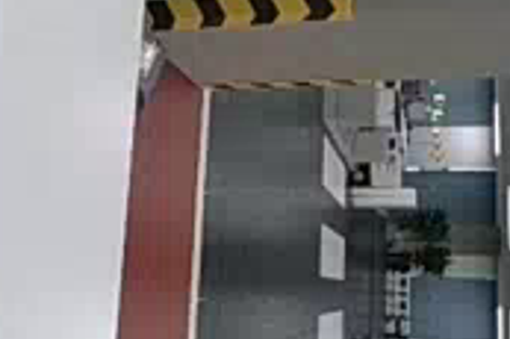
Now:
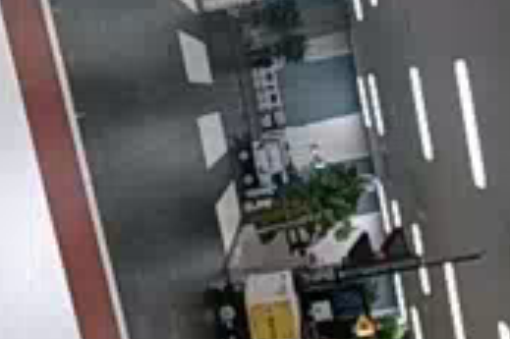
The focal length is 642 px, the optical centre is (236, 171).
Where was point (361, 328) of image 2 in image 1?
out of view
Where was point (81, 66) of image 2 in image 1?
[217, 246]
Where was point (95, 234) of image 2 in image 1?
out of view
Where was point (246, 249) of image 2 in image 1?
out of view
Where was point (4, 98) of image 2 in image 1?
out of view
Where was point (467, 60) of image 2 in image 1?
out of view
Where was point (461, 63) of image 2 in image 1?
out of view
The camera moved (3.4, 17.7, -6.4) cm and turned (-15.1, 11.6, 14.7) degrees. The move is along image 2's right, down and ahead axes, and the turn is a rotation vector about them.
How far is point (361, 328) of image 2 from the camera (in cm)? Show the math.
Same point in image 1: out of view, so can't triangulate
Estimated depth ≈ 1147.9 cm
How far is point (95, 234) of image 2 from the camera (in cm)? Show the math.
Same point in image 1: out of view, so can't triangulate
Estimated depth ≈ 314.6 cm
